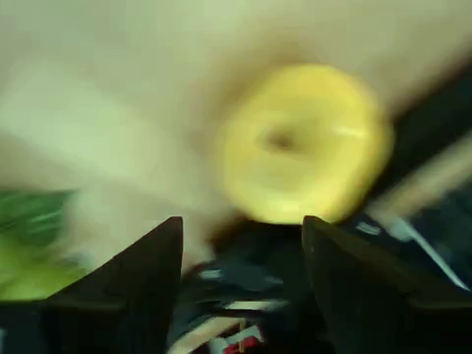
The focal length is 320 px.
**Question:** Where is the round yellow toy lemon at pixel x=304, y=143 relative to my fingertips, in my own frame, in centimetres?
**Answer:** Estimate: 3.2 centimetres to the right, 1.5 centimetres up and 5.8 centimetres forward.

